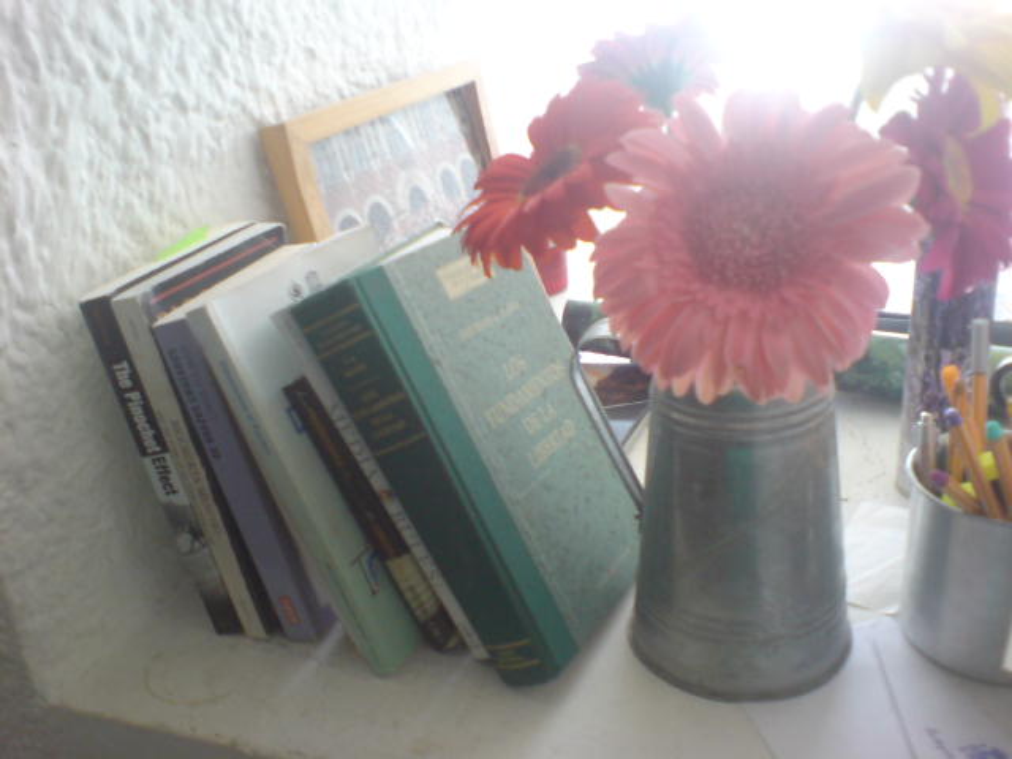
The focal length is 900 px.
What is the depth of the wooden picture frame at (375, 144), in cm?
81.7
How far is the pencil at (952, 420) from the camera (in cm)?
49.1
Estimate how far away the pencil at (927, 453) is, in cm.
48.4
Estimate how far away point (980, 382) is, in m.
0.48
